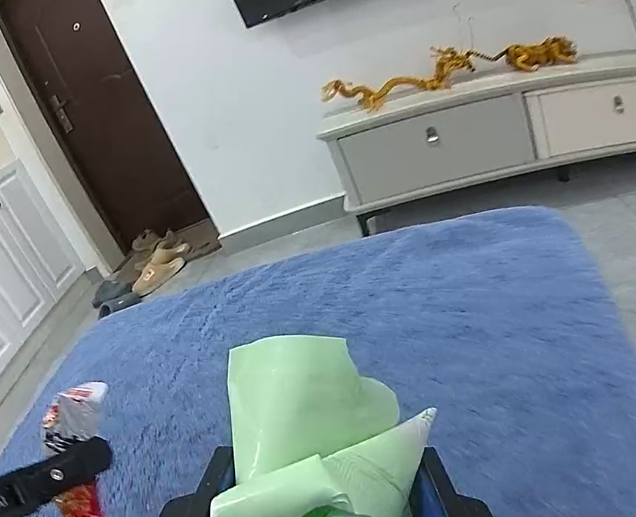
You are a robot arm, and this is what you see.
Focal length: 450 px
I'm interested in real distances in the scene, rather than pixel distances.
* **Distance (pixel 229,126, pixel 354,138):** 0.57 meters.
* **pixel 530,33 depth from viewpoint:** 1.35 meters.
* **viewer distance to pixel 229,126:** 1.67 meters.
* **camera depth of pixel 285,16:** 1.44 meters.
* **camera range to pixel 354,138:** 1.34 meters.
* **pixel 407,475 camera distance:** 0.10 meters.
* **pixel 587,77 or pixel 381,42 in front:** Pixel 587,77.
